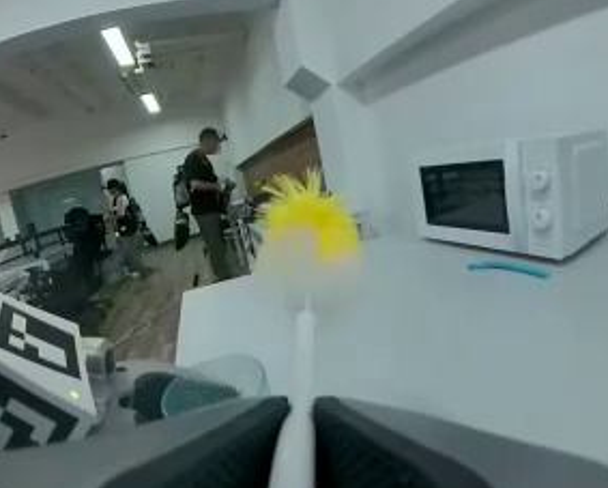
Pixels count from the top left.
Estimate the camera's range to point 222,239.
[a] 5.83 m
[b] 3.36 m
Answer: [b] 3.36 m
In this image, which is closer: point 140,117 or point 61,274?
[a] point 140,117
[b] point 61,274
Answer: [b] point 61,274
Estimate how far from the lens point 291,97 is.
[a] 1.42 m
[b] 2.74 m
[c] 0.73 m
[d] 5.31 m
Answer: [b] 2.74 m
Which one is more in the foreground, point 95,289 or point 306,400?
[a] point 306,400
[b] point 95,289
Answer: [a] point 306,400
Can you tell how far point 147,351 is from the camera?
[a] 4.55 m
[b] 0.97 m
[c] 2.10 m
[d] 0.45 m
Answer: [c] 2.10 m
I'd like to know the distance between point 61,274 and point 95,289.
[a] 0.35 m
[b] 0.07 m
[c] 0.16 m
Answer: [a] 0.35 m
